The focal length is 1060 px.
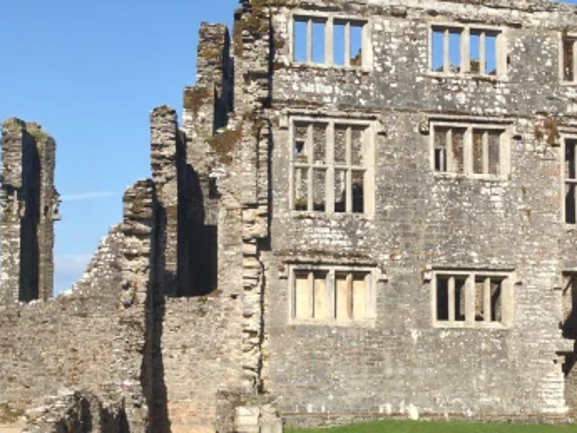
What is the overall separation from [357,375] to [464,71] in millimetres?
7945

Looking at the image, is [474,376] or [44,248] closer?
[474,376]

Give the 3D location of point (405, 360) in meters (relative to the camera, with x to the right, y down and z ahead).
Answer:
(2.77, 3.41, 24.87)

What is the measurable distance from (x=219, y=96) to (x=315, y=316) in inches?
461

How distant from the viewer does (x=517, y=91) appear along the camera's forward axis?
86.8 ft

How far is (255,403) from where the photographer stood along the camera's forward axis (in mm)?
22767

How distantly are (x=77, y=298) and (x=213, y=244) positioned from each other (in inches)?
268

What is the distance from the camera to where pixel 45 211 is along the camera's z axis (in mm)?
37893

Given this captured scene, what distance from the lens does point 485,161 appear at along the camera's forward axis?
2623 centimetres

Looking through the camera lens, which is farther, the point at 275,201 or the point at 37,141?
the point at 37,141

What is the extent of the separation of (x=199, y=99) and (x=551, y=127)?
38.1ft

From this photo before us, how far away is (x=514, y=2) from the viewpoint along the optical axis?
26586 mm

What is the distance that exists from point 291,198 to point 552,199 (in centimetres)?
663

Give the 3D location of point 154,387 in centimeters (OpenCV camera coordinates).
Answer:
(-338, 431, 2660)

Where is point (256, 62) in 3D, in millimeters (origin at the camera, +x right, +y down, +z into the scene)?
(-726, -3527, 24652)

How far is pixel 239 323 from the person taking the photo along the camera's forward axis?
24271 millimetres

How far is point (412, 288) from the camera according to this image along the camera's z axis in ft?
82.7

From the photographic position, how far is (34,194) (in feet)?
120

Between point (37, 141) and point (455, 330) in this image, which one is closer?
point (455, 330)

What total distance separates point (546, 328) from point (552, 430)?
13.4 feet

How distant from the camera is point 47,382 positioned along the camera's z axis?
1094 inches
